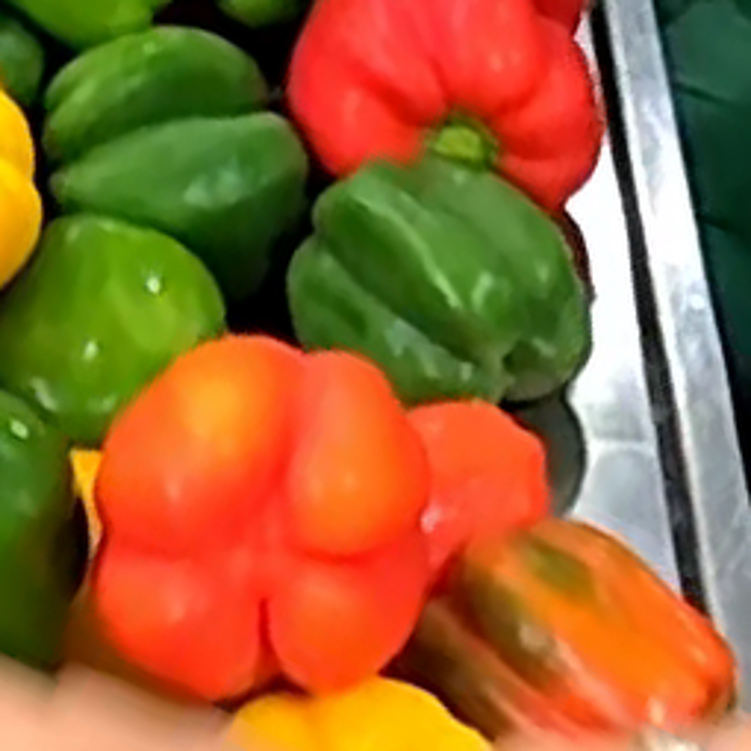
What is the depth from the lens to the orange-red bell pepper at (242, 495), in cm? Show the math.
Edge pixels: (238, 334), (238, 699)
Real size across the line of sight ≈ 10.5 cm
Apparent size = 699 - 334 = 365 px
Focal length ≈ 1880 px
Depth = focal length · real size / apparent size = 1880 · 10.5 / 365 = 54.1 cm
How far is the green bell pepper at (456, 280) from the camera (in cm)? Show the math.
Edge pixels: (284, 280), (585, 280)
Real size across the line of sight ≈ 10.8 cm
Apparent size = 585 - 284 = 301 px
Depth = focal length · real size / apparent size = 1880 · 10.8 / 301 = 67.5 cm
